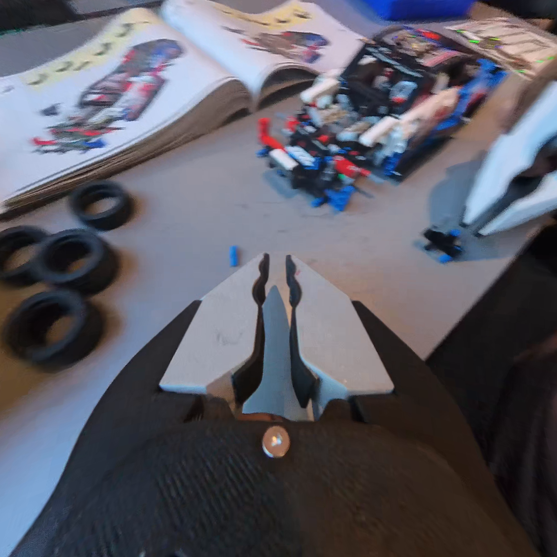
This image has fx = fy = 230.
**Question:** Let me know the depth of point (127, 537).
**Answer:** The camera is 0.038 m from point (127, 537).

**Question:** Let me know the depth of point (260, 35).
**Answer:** The camera is 0.301 m from point (260, 35).

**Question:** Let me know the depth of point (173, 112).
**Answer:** The camera is 0.217 m from point (173, 112).

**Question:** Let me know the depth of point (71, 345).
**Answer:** The camera is 0.133 m from point (71, 345).

